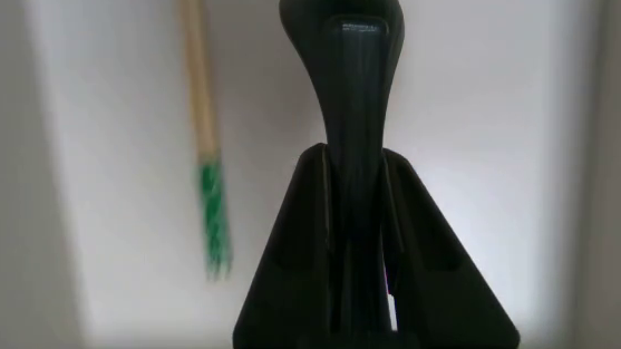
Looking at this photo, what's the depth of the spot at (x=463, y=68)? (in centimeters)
22.1 centimeters
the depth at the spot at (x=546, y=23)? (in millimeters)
212 millimeters
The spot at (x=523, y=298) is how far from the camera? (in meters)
0.252 meters
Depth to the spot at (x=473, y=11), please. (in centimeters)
21.2 centimeters
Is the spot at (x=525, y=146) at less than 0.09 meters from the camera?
No
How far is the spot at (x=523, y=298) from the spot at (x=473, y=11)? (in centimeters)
19.8 centimeters
